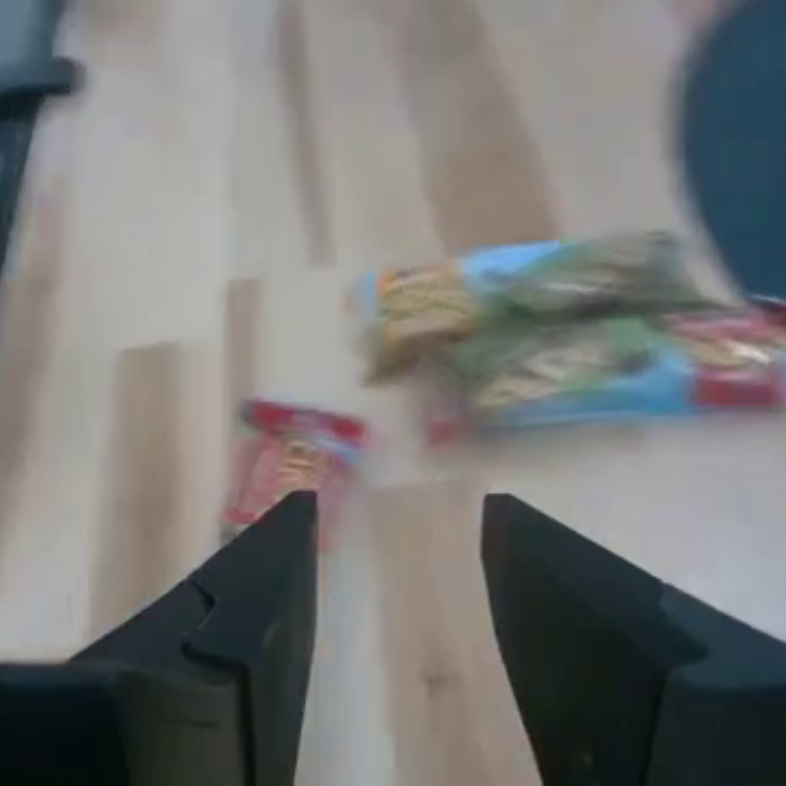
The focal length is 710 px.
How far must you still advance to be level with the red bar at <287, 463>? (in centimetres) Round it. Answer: It's 10 centimetres.
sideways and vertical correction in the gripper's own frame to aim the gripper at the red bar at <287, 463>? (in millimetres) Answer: Move the gripper 25 millimetres left and 41 millimetres down.
